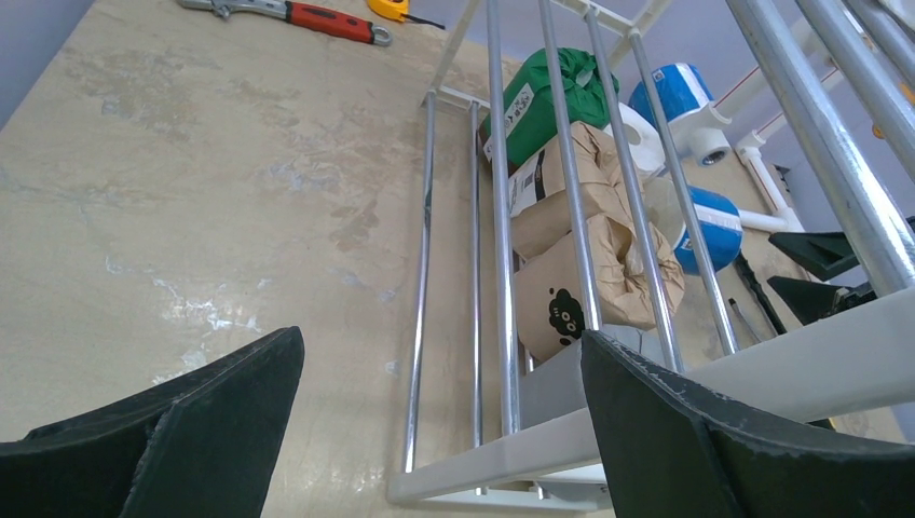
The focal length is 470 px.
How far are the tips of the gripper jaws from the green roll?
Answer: Approximately 38.1 cm
